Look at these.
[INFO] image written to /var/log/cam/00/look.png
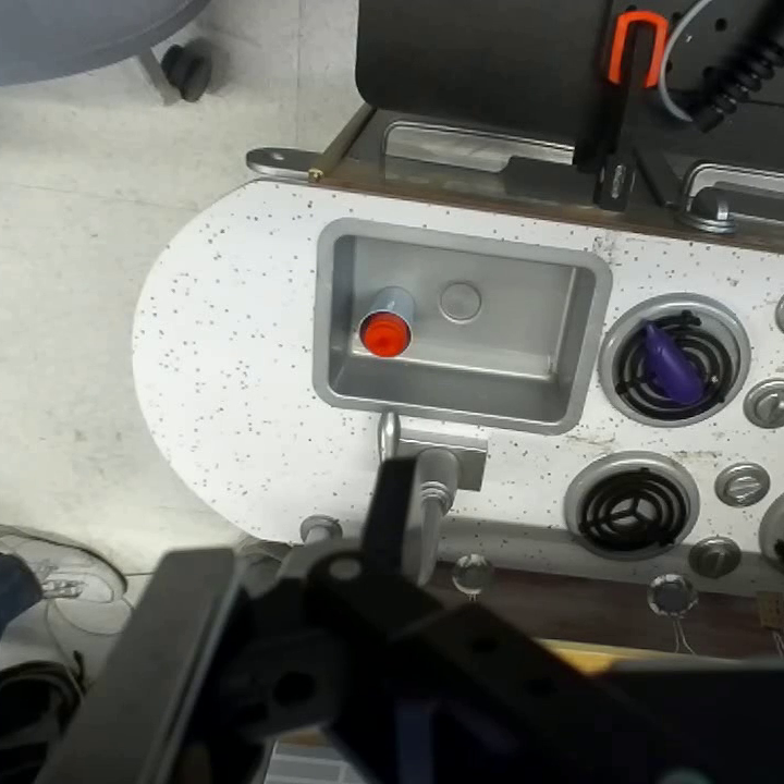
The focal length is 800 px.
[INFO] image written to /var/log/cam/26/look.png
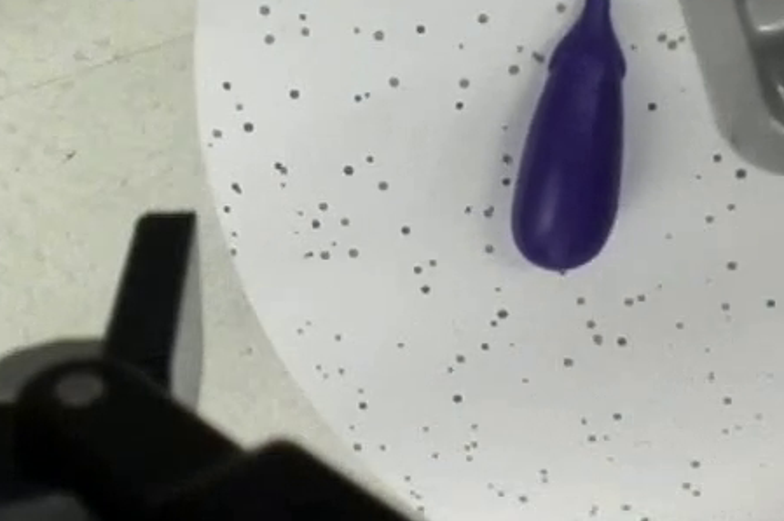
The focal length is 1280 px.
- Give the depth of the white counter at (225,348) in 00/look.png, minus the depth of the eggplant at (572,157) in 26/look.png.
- 355mm
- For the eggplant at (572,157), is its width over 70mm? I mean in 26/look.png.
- no
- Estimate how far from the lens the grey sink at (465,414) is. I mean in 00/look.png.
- 754mm
